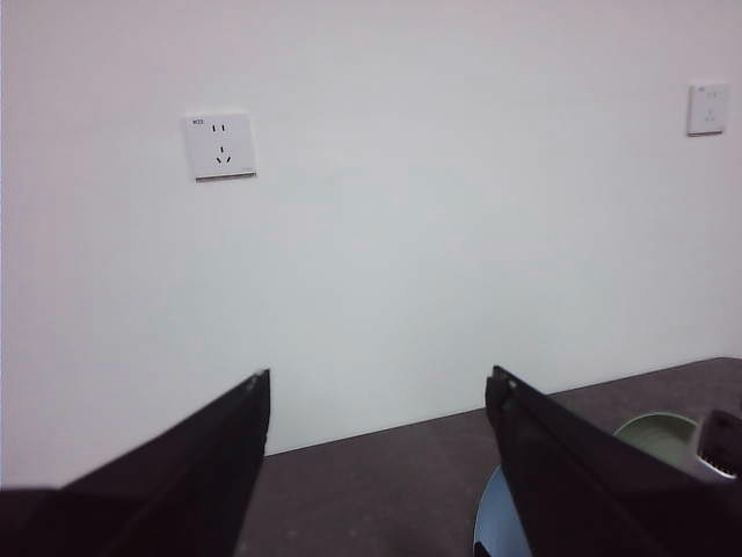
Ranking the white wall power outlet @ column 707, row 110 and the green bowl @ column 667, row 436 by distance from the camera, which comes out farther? The white wall power outlet
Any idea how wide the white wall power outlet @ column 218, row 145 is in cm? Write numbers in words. Nine centimetres
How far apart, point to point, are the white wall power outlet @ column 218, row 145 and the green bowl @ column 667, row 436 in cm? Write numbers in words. Seventy-one centimetres
